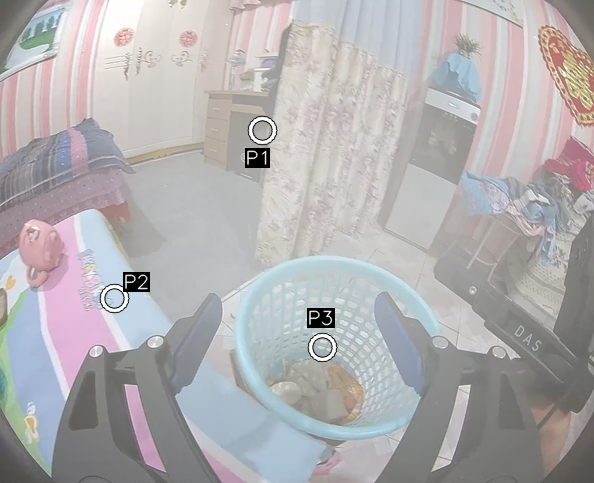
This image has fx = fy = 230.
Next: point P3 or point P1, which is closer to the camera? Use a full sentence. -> Of point P3 and point P1, the shallower in depth is point P3.
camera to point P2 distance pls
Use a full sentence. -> From where the picture was taken, point P2 is about 212 mm away.
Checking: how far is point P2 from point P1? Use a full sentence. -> The estimated distance from point P1 to point P2 is 2002 mm.
